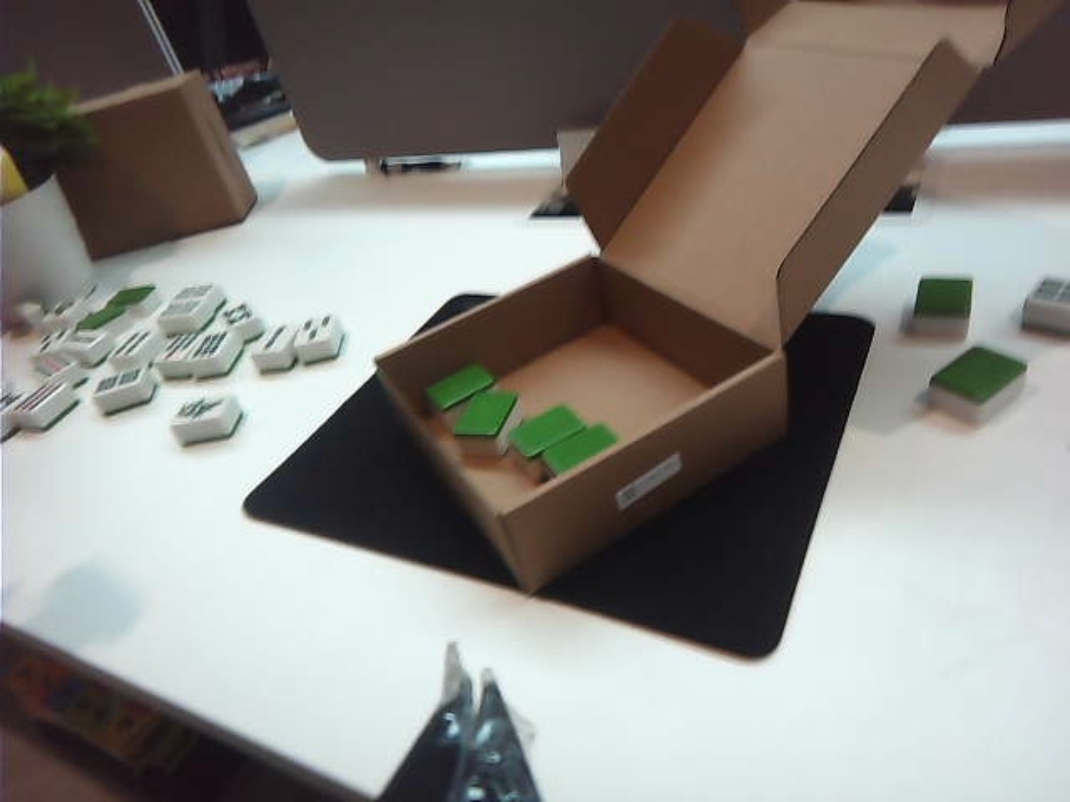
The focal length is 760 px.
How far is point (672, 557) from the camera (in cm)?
40.3
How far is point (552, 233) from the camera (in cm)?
76.9
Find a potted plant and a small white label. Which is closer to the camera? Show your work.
Potted plant: at (45, 266), depth ≈ 86.6 cm
Small white label: at (666, 468), depth ≈ 41.1 cm
Compare the depths: 41.1 < 86.6
Closer to the camera: small white label
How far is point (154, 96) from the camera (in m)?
0.917
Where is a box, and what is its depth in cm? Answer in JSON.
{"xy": [161, 176], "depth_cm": 96.9}
